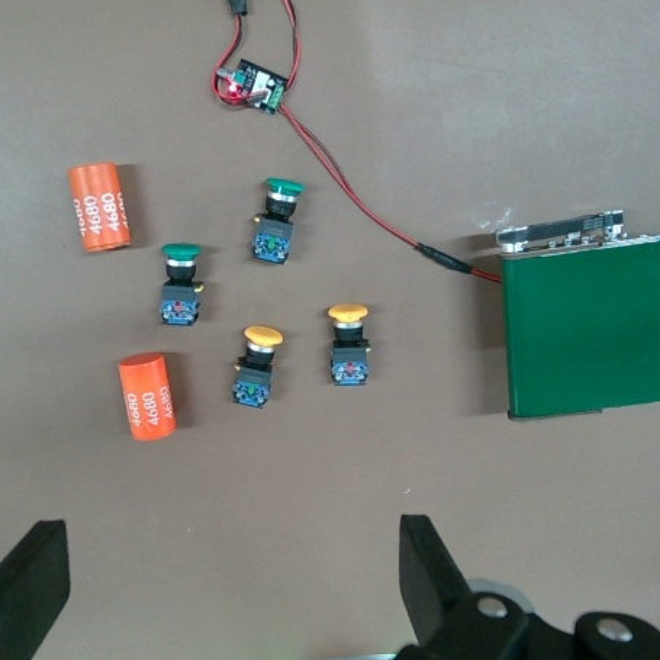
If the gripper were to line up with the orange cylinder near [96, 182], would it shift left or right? Left
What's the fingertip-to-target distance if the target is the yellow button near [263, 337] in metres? 0.398 meters
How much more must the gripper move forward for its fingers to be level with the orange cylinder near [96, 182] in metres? 0.375 meters
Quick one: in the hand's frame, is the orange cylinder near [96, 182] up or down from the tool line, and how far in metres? Up: 0.157 meters
